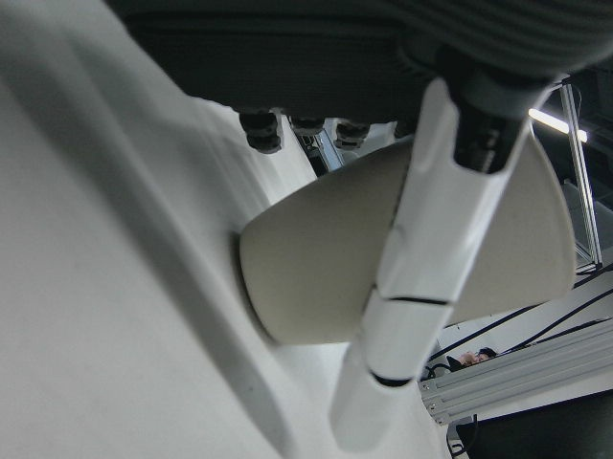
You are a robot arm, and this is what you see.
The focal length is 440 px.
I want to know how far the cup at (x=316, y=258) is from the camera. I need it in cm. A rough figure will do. 14cm
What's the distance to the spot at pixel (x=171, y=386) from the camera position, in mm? 103mm
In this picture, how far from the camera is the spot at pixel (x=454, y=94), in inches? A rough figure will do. 3in
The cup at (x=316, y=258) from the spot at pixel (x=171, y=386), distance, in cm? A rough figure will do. 6cm
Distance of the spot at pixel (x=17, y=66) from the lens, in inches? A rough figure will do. 4in
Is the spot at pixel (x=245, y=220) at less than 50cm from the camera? Yes
